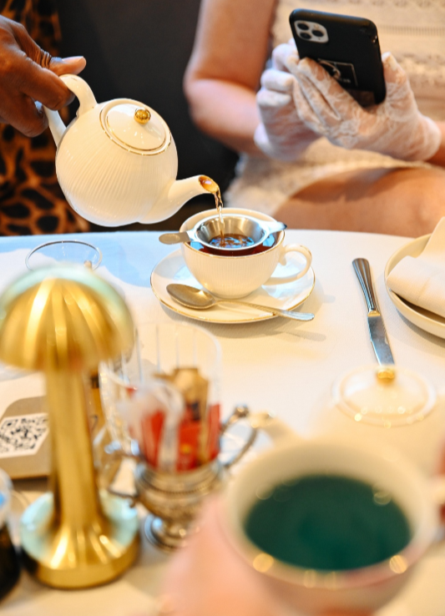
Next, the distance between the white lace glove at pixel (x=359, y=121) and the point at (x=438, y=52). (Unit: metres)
0.271 m
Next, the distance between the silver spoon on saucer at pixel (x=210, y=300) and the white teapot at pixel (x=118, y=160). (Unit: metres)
0.151 m
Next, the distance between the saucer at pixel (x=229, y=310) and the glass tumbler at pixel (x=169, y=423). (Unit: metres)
0.270 m
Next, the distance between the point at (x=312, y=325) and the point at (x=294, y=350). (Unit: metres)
0.041 m
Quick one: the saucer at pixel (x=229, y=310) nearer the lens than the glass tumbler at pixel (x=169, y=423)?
no
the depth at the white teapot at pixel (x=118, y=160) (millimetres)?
850 mm
